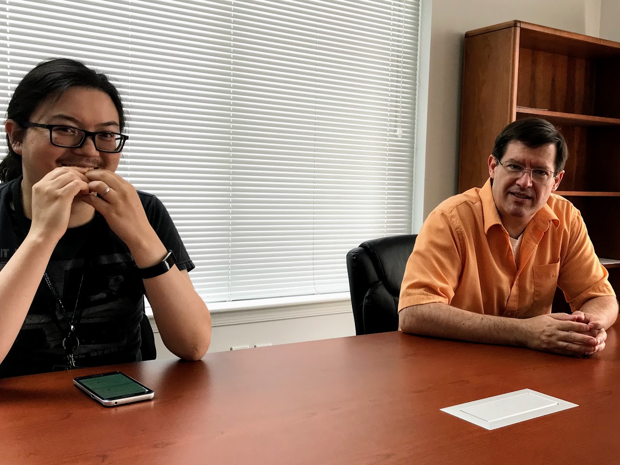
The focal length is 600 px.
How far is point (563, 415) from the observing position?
1.12 metres

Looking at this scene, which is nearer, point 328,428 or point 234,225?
point 328,428

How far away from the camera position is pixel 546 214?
6.90ft

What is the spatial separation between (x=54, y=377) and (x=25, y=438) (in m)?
0.30

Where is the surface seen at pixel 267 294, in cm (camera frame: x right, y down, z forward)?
(-21, 31, 298)

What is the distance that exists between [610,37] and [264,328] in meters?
3.00

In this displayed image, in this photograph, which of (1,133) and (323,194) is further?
(323,194)

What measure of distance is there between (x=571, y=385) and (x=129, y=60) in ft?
6.88

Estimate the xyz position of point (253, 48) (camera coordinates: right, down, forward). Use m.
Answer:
(-0.27, -0.87, 2.84)

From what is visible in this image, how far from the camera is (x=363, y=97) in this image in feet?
10.5

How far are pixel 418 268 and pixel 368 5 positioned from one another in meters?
1.85

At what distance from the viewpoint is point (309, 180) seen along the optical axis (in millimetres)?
3049

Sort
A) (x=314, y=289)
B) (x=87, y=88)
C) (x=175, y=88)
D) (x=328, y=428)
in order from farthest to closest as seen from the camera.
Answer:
(x=314, y=289), (x=175, y=88), (x=87, y=88), (x=328, y=428)

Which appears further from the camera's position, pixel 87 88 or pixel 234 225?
pixel 234 225

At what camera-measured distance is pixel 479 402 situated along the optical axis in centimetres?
117

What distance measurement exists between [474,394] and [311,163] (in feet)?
6.52

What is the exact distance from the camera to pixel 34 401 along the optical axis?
1067mm

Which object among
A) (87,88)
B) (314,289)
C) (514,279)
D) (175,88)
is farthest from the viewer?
(314,289)

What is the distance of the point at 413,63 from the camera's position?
11.0 feet

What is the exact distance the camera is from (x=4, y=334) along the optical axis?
3.76ft

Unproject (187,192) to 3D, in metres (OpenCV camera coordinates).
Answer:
(-0.56, -0.18, 2.71)

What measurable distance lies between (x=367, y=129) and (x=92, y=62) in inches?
56.4

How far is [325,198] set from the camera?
311 cm
